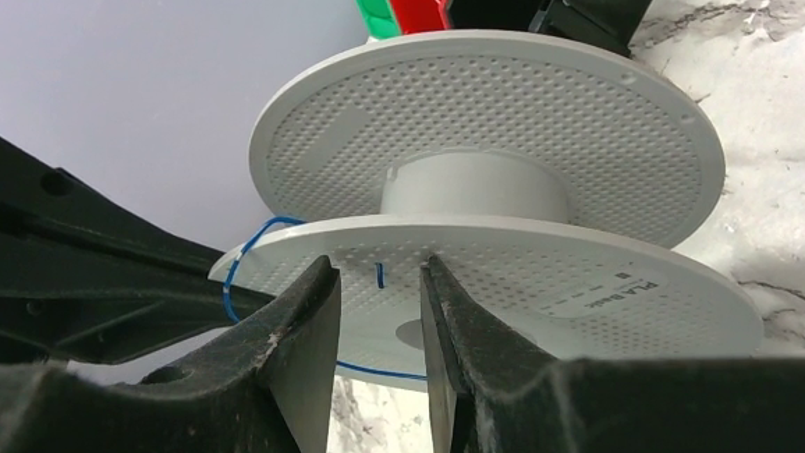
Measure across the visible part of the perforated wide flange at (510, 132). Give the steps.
Real size ≈ 15.8 cm
Edge pixels: (262, 115), (720, 148)
Apparent size = √((720 - 262)² + (148 - 115)²) = 459 px
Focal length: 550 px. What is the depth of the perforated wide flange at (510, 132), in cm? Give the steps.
Depth = focal length × real size / apparent size = 550 × 15.8 / 459 = 18.9 cm
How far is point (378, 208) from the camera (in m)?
0.231
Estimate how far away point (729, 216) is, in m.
0.269
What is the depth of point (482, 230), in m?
0.135
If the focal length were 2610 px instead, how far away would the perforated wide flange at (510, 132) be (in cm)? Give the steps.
Depth = focal length × real size / apparent size = 2610 × 15.8 / 459 = 89.8 cm
